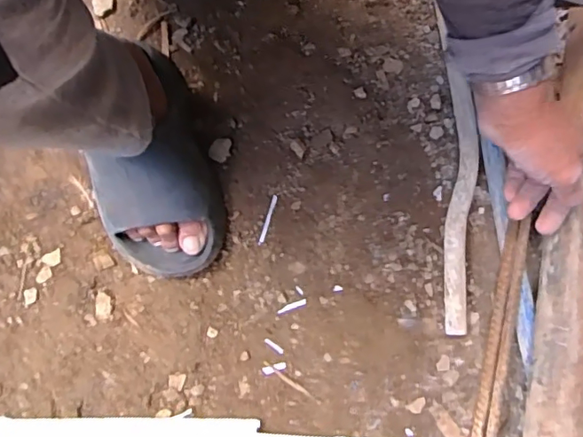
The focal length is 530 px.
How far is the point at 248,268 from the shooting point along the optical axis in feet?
1.880

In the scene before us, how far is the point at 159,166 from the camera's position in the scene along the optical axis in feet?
1.745

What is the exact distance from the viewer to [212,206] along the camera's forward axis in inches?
22.53

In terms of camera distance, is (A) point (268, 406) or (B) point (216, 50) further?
(B) point (216, 50)

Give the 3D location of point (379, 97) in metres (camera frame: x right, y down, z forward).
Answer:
(0.102, -0.140, 0.595)

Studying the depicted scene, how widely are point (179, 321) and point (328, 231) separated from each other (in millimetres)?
180

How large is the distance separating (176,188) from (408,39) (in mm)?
318

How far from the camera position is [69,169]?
0.611m

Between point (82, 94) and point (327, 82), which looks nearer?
point (82, 94)

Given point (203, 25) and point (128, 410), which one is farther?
point (203, 25)

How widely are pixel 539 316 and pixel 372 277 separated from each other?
0.550 feet

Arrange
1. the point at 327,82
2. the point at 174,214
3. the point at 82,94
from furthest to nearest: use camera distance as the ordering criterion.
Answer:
the point at 327,82 → the point at 174,214 → the point at 82,94

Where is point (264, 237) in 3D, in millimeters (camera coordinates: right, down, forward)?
(-27, 18, 578)

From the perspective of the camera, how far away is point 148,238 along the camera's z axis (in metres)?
0.559

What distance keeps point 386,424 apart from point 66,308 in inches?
13.63

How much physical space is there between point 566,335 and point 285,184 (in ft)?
1.021

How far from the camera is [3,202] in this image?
0.616 metres

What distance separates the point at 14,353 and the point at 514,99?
53.8 cm

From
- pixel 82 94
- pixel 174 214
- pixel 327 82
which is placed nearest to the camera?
pixel 82 94

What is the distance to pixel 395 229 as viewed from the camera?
22.38 inches

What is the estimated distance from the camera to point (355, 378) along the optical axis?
54.0 cm

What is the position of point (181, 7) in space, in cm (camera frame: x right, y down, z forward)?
(-13.2, -25.7, 63.7)

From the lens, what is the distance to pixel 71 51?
28.7cm
